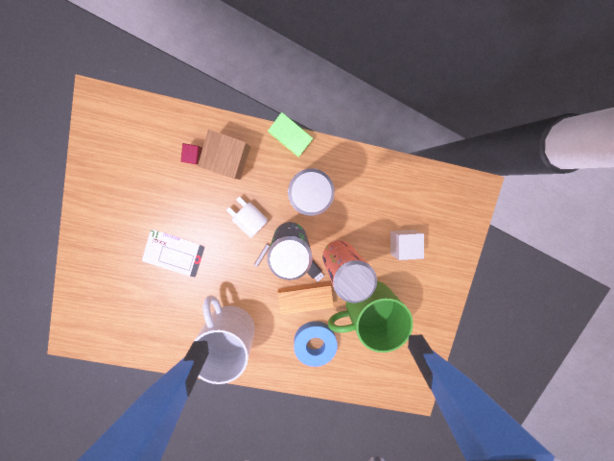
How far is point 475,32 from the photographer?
1.965 feet

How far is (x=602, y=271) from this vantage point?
1221 millimetres

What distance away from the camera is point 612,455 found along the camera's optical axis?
1368mm

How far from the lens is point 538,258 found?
0.508 metres

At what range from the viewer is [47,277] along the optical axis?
0.470m

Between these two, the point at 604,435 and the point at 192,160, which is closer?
the point at 192,160

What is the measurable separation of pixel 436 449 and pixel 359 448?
5.71 inches

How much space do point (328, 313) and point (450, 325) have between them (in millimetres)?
213

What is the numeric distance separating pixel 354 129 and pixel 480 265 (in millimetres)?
726

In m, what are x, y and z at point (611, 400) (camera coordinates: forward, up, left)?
(1.321, -0.751, -1.343)

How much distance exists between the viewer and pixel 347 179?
0.469 meters

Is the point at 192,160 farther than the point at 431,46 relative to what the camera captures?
No

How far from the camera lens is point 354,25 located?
77.0 cm

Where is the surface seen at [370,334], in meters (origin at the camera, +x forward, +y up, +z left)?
(0.475, -0.165, -0.101)

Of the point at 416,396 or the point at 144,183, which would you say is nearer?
the point at 144,183

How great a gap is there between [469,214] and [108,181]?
566 mm

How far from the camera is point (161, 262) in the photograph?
1.552ft
